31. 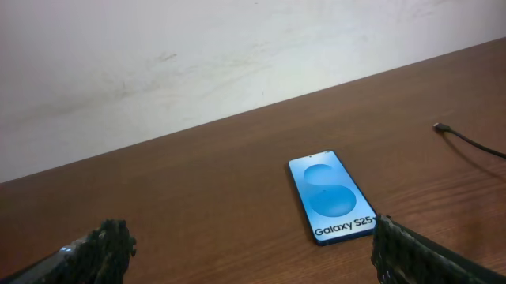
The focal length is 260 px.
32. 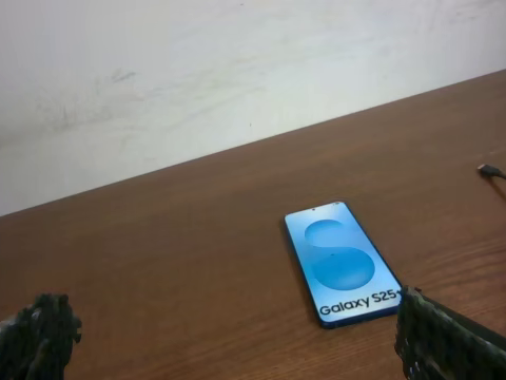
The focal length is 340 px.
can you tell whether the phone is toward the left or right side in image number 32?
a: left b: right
b: right
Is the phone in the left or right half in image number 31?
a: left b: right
b: right
